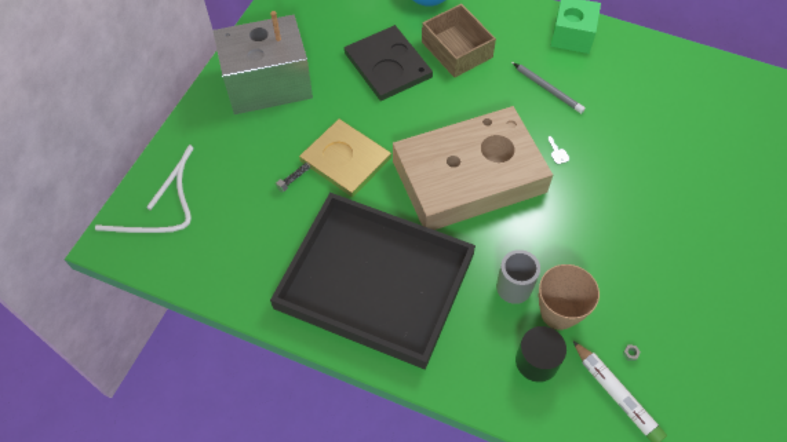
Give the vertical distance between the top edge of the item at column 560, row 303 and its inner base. About 6.1 cm
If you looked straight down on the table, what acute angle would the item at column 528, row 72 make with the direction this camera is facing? About 46 deg
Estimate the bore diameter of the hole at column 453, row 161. About 1.8 cm
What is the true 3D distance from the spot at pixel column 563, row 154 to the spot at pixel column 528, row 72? About 14.4 cm
